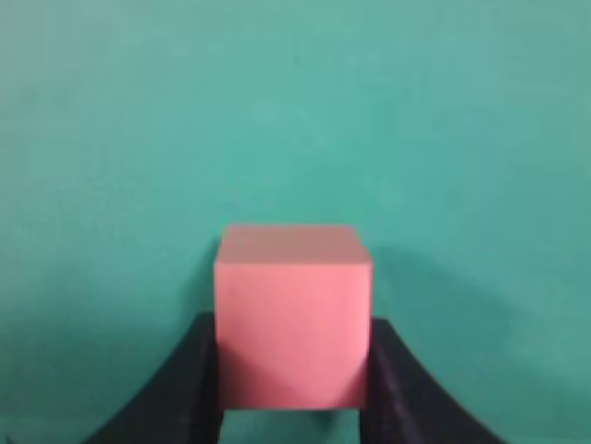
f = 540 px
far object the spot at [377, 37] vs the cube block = spot at [377, 37]
